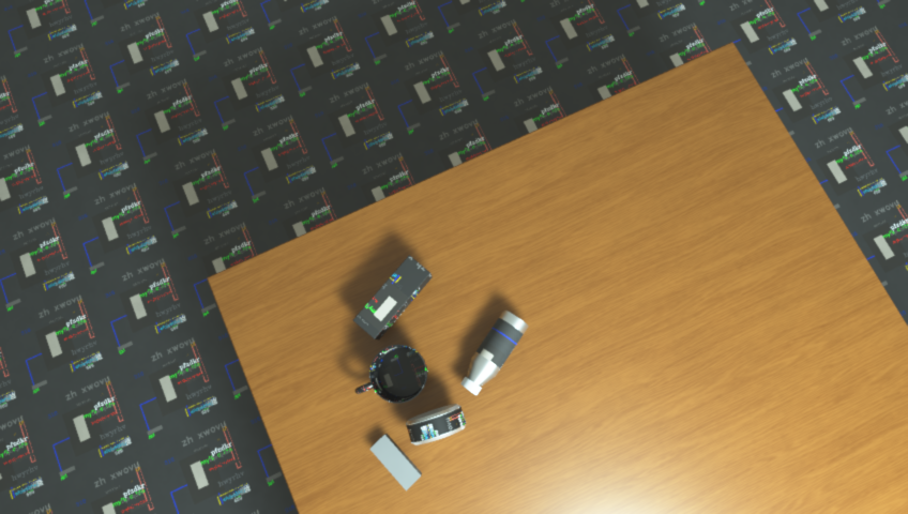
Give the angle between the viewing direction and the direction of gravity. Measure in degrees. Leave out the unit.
10
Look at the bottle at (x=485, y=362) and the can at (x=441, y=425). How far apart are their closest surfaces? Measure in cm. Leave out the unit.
2.6
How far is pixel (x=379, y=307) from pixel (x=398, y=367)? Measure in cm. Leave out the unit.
10.6
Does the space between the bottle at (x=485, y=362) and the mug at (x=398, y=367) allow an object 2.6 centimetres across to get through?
Yes.
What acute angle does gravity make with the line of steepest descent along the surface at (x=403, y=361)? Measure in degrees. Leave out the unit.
90
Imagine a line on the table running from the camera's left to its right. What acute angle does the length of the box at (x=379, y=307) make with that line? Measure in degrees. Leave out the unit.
50
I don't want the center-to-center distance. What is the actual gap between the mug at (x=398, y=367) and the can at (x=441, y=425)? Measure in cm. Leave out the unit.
2.7
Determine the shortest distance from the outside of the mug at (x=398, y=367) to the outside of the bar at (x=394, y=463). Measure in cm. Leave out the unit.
5.4
